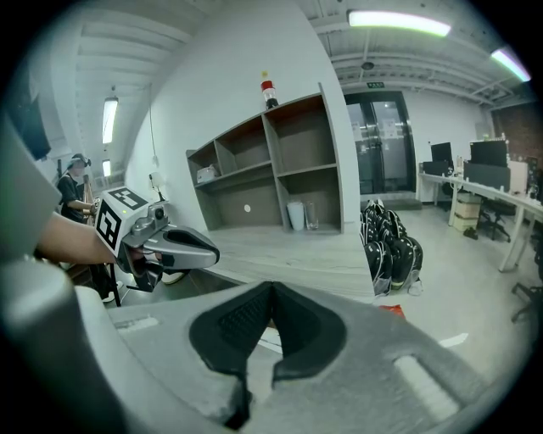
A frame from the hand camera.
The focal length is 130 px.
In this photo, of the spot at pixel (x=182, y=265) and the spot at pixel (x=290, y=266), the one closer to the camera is the spot at pixel (x=182, y=265).
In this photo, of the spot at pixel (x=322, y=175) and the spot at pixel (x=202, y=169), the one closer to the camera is the spot at pixel (x=322, y=175).
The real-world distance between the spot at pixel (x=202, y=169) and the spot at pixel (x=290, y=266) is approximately 81.4 centimetres.
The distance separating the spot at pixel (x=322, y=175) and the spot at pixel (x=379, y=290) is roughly 98.7 centimetres.
